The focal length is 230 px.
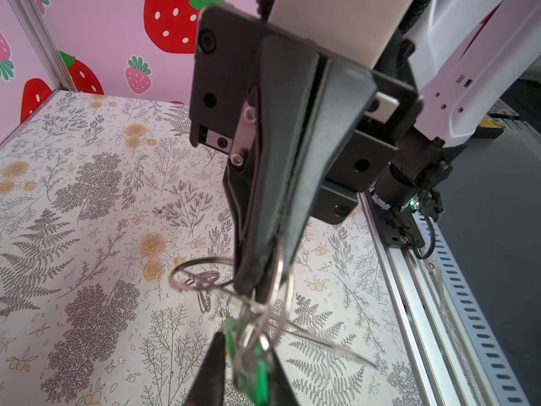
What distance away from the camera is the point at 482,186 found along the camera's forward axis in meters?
0.56

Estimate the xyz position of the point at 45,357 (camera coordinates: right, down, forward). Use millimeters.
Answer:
(-263, 168, 226)

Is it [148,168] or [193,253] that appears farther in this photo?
[148,168]

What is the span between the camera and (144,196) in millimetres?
381

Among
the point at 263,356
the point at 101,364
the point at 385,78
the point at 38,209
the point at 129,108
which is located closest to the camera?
the point at 263,356

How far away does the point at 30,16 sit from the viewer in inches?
17.63

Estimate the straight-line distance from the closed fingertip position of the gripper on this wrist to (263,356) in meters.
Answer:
0.02

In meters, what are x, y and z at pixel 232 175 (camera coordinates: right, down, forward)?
(-0.019, -0.012, 0.108)

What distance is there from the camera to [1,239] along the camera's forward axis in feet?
0.95

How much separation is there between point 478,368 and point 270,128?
0.43 m

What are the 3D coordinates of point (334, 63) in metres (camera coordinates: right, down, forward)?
(0.022, -0.047, 0.088)

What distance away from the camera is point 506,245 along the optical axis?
0.47 meters

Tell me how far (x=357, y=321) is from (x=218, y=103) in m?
0.33

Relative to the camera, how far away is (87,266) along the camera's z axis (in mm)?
293

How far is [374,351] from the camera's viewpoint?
312mm

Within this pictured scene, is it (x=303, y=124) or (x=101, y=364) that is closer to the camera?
(x=303, y=124)

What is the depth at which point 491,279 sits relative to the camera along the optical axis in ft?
1.36

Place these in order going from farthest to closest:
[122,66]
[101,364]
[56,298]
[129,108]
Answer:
[122,66], [129,108], [56,298], [101,364]

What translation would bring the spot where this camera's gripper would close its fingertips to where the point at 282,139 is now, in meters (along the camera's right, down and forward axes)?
(0.016, -0.072, -0.023)

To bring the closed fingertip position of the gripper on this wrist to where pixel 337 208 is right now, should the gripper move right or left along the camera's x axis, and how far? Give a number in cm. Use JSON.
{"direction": "right", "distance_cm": 4.9}

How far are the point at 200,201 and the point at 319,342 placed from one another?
0.902 ft

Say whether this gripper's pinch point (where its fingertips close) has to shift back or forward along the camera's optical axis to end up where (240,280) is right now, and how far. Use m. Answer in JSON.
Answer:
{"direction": "back", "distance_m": 0.035}

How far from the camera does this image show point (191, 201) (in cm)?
39.4

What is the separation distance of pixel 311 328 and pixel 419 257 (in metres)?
0.22

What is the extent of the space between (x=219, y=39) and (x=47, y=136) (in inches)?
21.97

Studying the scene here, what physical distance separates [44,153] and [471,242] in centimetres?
81.7

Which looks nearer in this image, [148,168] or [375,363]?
[375,363]
